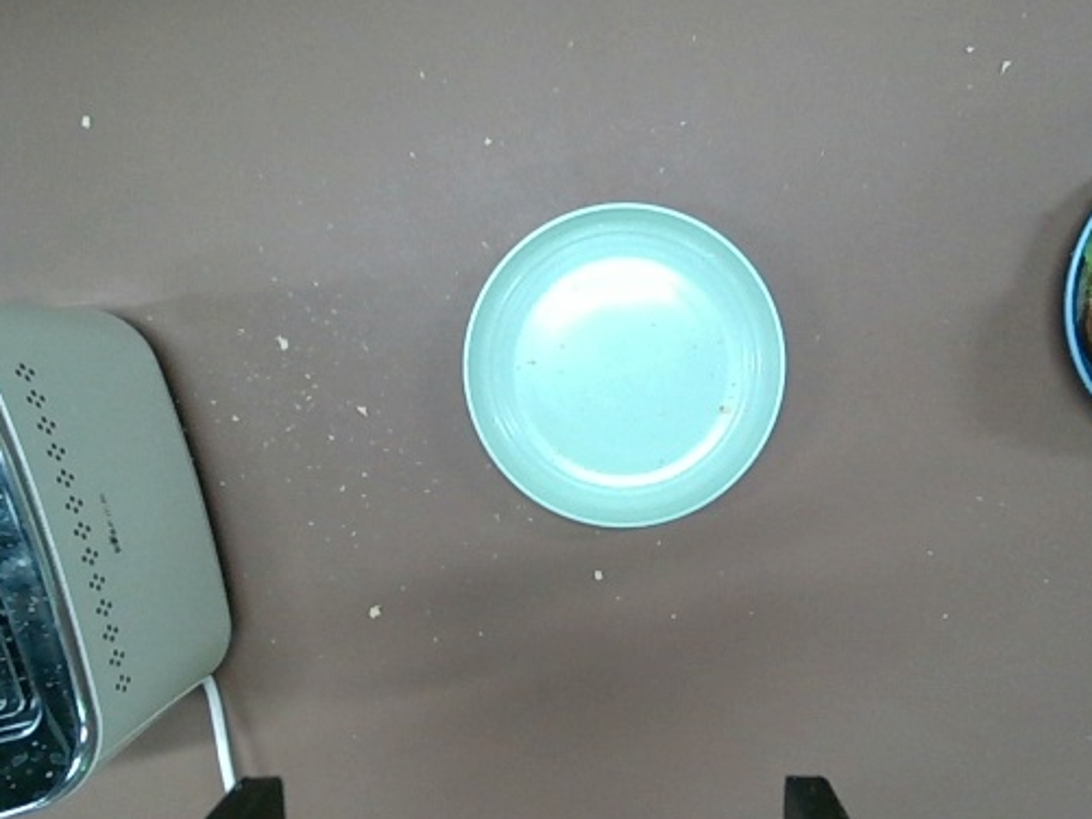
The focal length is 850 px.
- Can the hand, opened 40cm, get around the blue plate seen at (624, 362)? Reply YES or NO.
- YES.
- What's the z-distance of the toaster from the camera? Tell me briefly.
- Around 38.1cm.
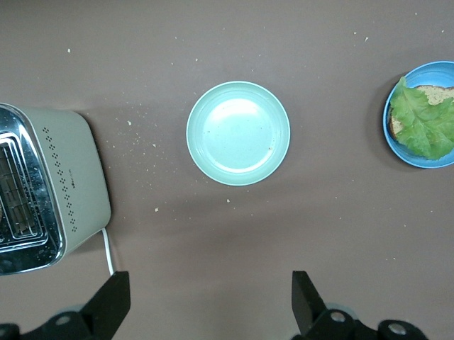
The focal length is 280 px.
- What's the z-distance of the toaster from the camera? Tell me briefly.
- Around 39.6cm.
